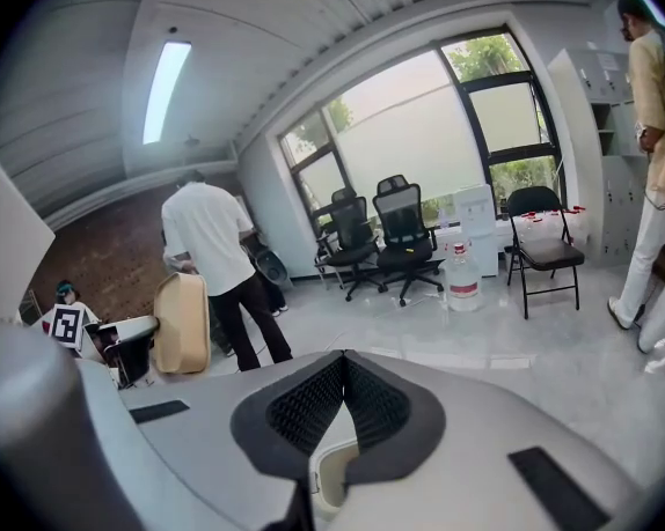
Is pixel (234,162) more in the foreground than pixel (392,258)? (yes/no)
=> no
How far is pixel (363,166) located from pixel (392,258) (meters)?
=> roughly 1.36 m
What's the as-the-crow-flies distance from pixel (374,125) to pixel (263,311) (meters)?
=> roughly 2.29 m
